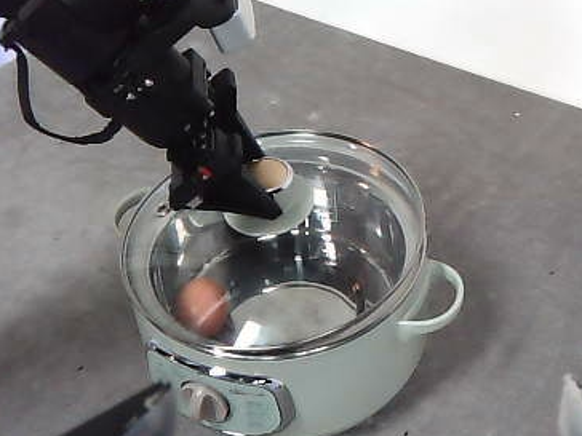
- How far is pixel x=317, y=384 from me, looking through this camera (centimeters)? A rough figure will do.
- Depth: 51 centimetres.
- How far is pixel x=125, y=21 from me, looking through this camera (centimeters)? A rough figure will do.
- Close to 42 centimetres.
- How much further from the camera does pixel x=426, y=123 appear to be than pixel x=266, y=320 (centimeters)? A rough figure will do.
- About 23 centimetres.
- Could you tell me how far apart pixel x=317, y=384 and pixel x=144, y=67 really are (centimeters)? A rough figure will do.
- Approximately 24 centimetres.
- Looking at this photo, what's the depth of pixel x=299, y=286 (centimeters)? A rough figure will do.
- Roughly 68 centimetres from the viewpoint.
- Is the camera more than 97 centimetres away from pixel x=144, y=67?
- No
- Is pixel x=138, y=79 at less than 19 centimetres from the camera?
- No
